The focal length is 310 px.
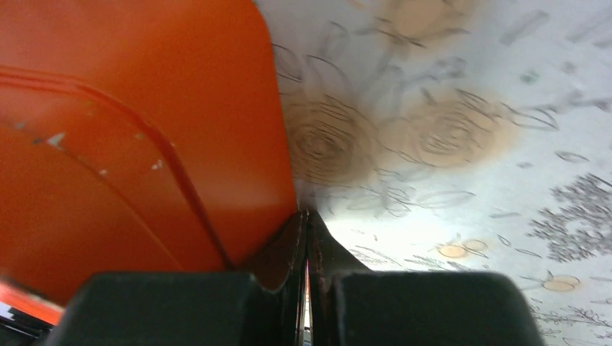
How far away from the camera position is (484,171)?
0.101 metres

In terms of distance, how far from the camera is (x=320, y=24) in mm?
81

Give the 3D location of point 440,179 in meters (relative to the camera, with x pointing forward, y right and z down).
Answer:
(0.109, 0.046, 0.001)

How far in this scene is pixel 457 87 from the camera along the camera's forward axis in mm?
83

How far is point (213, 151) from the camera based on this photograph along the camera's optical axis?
89mm

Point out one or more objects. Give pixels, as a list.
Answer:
- orange box [144, 115]

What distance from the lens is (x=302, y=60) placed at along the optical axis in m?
0.091

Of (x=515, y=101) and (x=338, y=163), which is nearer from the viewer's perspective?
(x=515, y=101)

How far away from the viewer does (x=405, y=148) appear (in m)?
0.104

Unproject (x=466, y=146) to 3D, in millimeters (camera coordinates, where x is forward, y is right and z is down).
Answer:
(96, 49, -9)

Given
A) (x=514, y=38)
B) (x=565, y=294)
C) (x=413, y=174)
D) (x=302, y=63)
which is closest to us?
(x=514, y=38)

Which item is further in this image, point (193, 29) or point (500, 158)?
point (500, 158)

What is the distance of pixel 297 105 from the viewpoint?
10.4 centimetres

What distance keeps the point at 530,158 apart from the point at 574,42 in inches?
1.39

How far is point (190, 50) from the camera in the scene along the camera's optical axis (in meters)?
0.074

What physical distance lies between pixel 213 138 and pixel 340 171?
0.172 ft

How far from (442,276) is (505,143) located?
7.5 centimetres

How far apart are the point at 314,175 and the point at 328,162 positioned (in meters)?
0.011
